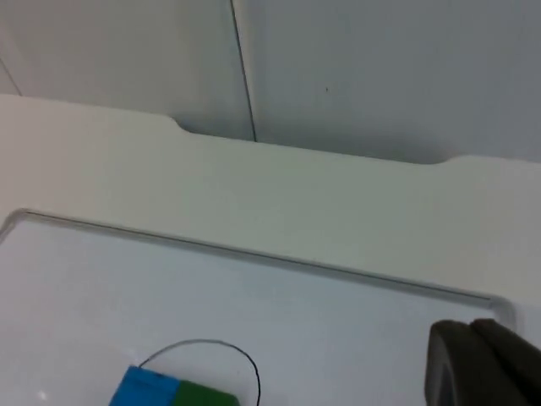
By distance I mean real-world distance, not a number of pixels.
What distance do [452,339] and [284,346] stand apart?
1.320 feet

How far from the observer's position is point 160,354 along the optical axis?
50.2cm

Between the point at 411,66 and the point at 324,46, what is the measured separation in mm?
101

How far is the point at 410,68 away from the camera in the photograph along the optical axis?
1.930 feet

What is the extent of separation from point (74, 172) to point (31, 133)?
0.126 metres

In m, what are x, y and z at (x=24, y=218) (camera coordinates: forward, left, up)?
(0.645, 0.304, -0.001)

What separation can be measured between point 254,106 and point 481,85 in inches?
11.33

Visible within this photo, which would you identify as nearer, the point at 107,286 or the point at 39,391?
the point at 39,391

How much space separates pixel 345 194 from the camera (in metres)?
0.624

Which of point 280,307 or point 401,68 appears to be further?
point 401,68

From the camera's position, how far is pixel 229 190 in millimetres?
648

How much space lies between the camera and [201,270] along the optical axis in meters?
0.565

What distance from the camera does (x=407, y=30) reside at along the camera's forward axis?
1.809ft

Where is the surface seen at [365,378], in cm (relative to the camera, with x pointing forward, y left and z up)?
(46.7, -8.7, -14.5)

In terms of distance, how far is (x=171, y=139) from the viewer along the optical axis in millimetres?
727

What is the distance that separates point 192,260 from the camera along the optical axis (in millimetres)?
575

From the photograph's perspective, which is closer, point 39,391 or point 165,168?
point 39,391
